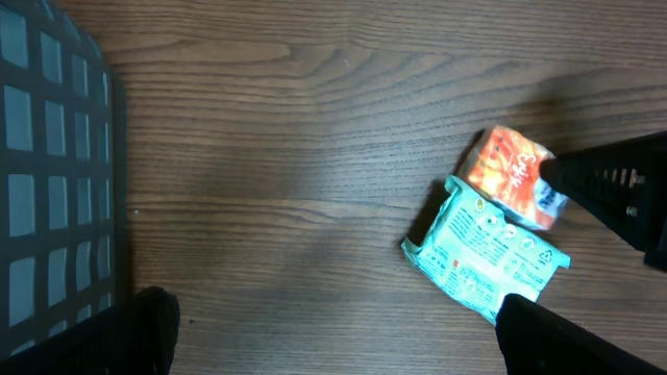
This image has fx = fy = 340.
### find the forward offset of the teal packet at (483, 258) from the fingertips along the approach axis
Around 5.2 inches

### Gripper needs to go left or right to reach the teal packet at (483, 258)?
Right

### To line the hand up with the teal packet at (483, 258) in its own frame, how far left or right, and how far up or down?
Right by 4.4 inches / down by 3.3 inches

